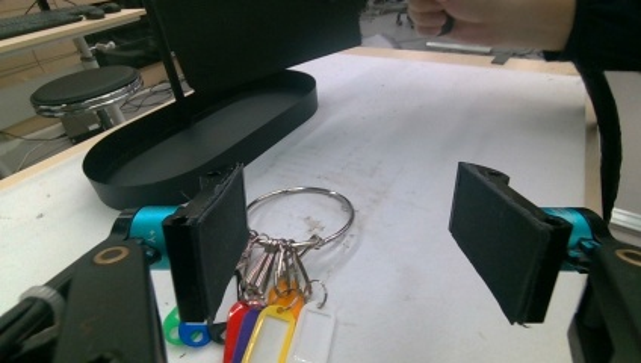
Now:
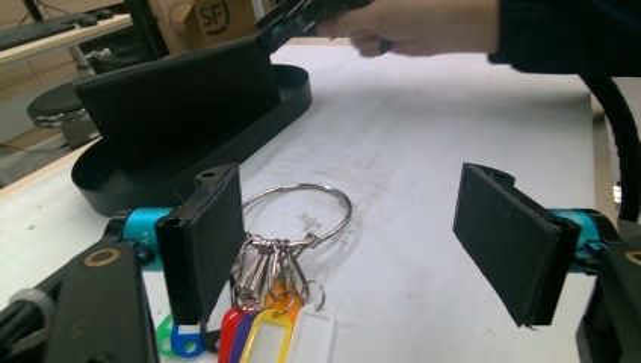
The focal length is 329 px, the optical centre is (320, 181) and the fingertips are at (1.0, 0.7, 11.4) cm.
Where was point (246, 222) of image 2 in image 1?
[251, 222]
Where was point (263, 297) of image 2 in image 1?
[268, 293]
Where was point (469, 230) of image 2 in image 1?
[464, 229]
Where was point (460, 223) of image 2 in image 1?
[455, 222]
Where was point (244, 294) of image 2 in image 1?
[249, 289]
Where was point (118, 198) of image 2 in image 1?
[127, 192]
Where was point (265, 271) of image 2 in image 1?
[270, 269]
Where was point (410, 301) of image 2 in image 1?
[407, 303]
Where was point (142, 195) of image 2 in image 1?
[150, 191]
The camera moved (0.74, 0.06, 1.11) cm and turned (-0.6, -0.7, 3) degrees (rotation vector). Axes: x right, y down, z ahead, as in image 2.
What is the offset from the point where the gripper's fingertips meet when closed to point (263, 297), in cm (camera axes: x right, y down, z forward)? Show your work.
Same point in image 1: (268, 293)
Lens distortion: small
With the camera's turn undone = (268, 293) rotated by (0.6, 0.7, -3) degrees = (278, 291)
Disparity in x = 278 - 263 = 15 px
Pixels from centre = 278 - 320 = -42 px
Depth = (focal length * move right - pixels from centre * move ahead) / disparity = (329 * 0.74 - (-42) * 1.11) / 15 = (243.46 - (-46.62)) / 15 = 290.08 / 15 = 19.3 cm
Right of the camera = (x - centre x) * depth / focal length = (263 - 320) * 19.3 / 329 = -3.3 cm
Down from the camera = (y - centre y) * depth / focal length = (297 - 181) * 19.3 / 329 = 6.8 cm
Offset = (right, down, depth) - fingertips = (-3.3, 6.8, 19.3) - (1.0, 0.7, 11.4) = (-4.3, 6.1, 7.9) cm
Between the fingers? no
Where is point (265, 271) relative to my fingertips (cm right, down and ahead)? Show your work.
Same point in image 1: (270, 269)
Lens distortion: small
With the camera's turn undone = (270, 269) rotated by (0.6, 0.7, -3) degrees = (279, 268)
Disparity in x = 279 - 265 = 14 px
Pixels from centre = 279 - 320 = -41 px
Depth = (focal length * move right - pixels from centre * move ahead) / disparity = (329 * 0.74 - (-41) * 1.11) / 14 = (243.46 - (-45.51)) / 14 = 288.97 / 14 = 20.6 cm
Right of the camera = (x - centre x) * depth / focal length = (265 - 320) * 20.6 / 329 = -3.4 cm
Down from the camera = (y - centre y) * depth / focal length = (271 - 181) * 20.6 / 329 = 5.6 cm
Offset = (right, down, depth) - fingertips = (-3.4, 5.6, 20.6) - (1.0, 0.7, 11.4) = (-4.4, 4.9, 9.2) cm
Between the fingers? no
